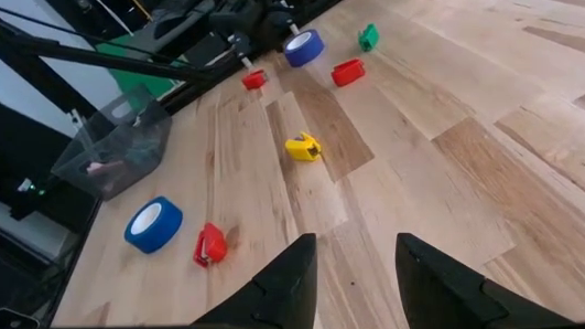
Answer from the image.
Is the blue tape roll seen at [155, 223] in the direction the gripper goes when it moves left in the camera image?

yes

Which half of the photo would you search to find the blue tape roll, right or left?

left

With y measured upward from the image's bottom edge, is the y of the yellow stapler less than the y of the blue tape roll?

no

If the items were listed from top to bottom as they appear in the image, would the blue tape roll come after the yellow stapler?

yes

